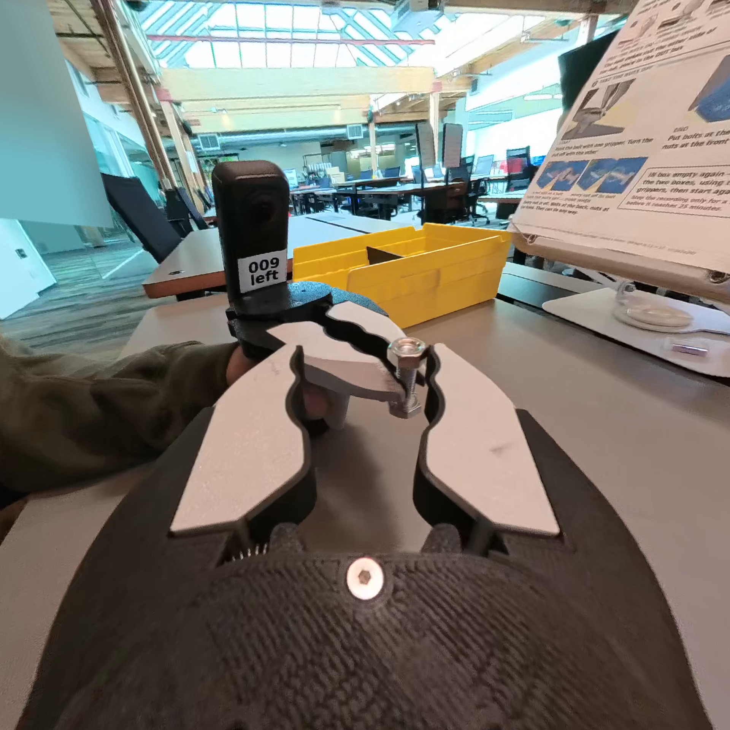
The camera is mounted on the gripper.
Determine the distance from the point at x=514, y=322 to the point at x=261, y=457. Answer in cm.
43.2
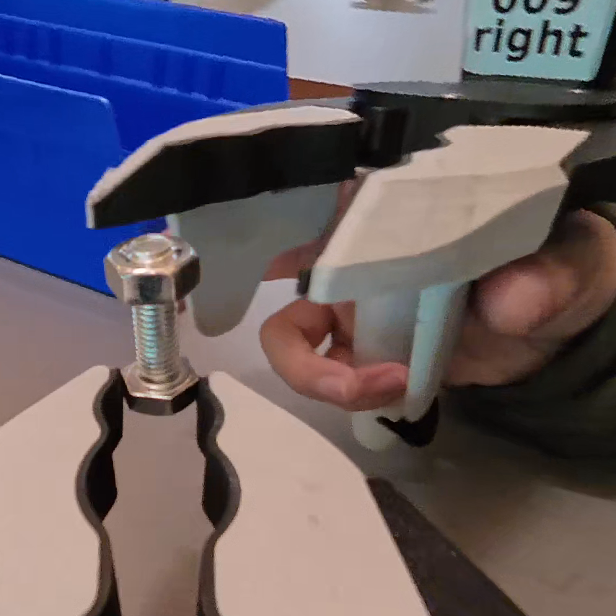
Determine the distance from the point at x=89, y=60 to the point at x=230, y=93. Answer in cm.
12.1
